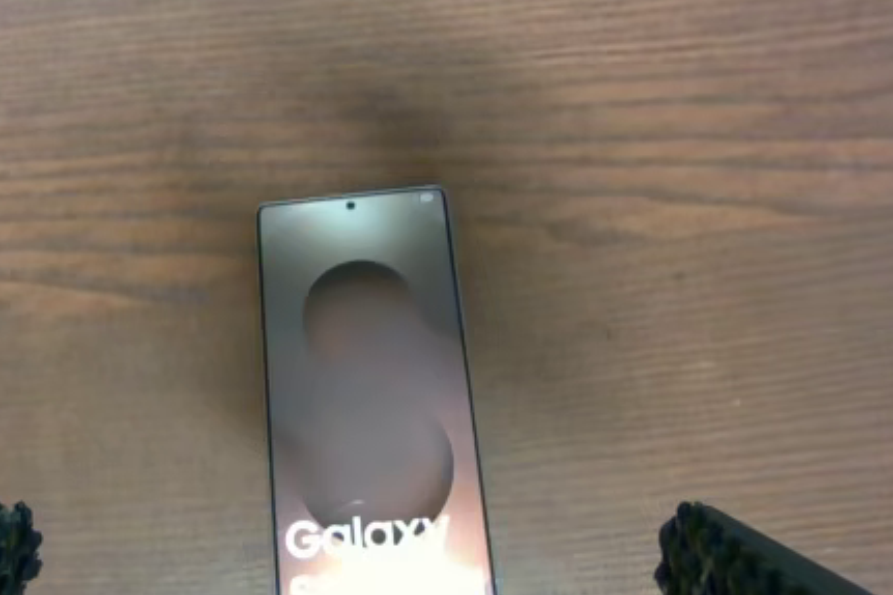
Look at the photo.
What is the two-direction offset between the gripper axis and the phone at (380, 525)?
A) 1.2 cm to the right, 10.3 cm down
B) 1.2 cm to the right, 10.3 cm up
A)
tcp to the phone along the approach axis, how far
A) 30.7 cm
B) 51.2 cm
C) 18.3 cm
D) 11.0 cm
D)
